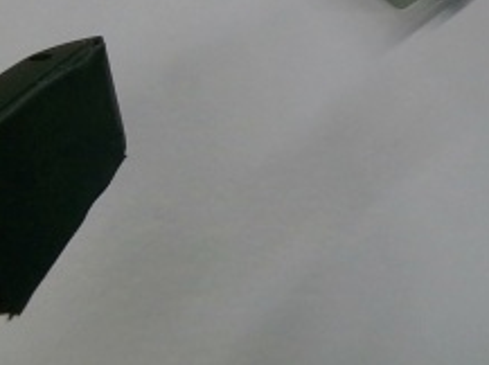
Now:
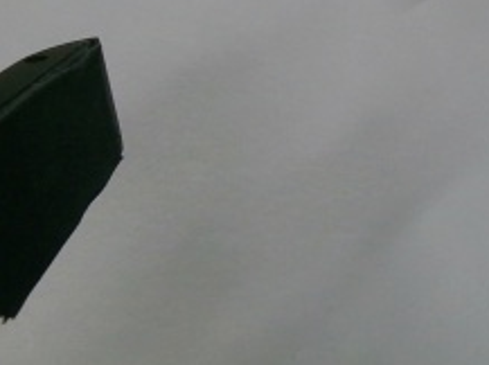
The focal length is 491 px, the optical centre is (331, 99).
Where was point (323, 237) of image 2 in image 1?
[289, 299]
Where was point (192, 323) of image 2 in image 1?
out of view
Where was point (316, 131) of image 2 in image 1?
[284, 186]
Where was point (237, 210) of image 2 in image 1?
[203, 272]
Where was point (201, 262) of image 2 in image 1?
[165, 328]
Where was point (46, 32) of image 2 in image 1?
hidden
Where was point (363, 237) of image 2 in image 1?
[330, 298]
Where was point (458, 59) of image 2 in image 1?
[426, 109]
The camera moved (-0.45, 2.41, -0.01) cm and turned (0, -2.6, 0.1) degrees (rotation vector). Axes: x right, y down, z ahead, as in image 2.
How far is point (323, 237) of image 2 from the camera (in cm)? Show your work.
Match in image 1: (289, 299)
Lens distortion: small
Without the rotation = (289, 299) rotated by (0, 2.6, -0.1) degrees = (312, 298)
Disparity in y = 298 - 237 = 61 px
Pixels from centre = 298 - 99 = 199 px
Depth = (focal length * move down - pixels from centre * move ahead) / disparity = (491 * 2.41 - 199 * (-0.01)) / 61 = (1183.31 - (-1.99)) / 61 = 1185.3 / 61 = 19.4 cm
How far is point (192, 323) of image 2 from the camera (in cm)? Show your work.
Match in image 1: out of view, so can't triangulate
Estimated depth ≈ 17.2 cm
